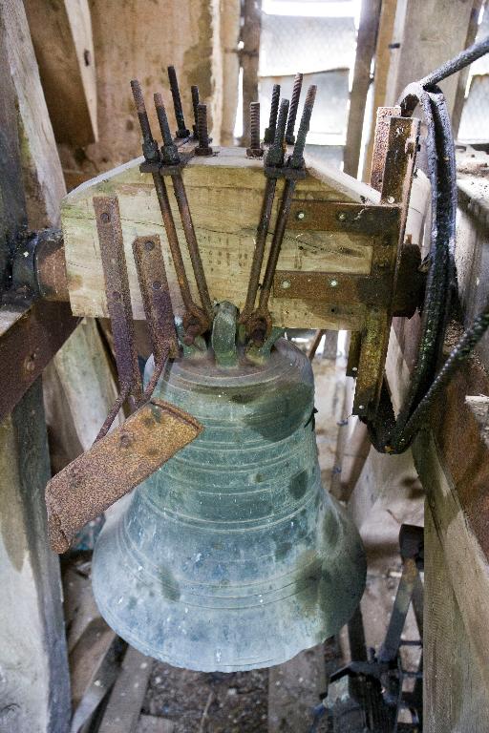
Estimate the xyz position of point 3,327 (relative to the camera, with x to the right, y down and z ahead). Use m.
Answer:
(-0.45, -0.07, 1.04)

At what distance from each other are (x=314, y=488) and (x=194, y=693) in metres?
1.34

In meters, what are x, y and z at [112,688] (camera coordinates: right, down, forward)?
(-0.48, 1.17, 2.04)

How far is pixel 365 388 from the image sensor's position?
1.11 meters

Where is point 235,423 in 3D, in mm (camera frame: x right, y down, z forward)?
(-17, 107, 1056)

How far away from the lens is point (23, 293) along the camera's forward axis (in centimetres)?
111

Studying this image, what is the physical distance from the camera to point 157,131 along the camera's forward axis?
1.94 meters

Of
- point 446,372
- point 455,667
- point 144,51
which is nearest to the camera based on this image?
point 446,372

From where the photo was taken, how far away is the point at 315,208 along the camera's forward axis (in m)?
0.93

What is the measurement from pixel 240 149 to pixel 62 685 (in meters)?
1.71

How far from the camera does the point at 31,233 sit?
1.14 m

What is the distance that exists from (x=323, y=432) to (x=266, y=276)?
228 cm

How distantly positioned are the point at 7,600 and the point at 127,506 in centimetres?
45

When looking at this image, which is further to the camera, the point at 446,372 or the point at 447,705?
the point at 447,705

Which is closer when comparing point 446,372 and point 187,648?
point 446,372

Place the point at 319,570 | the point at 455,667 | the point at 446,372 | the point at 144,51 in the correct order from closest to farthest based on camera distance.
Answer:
the point at 446,372, the point at 455,667, the point at 319,570, the point at 144,51

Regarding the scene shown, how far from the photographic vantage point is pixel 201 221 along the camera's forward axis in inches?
37.5

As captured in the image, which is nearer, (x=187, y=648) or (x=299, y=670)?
(x=187, y=648)

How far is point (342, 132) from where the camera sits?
8.57ft

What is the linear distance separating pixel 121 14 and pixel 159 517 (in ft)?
5.28

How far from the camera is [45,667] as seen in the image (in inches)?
65.9

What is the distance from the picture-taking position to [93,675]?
1944mm

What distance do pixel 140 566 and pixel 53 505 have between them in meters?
0.49
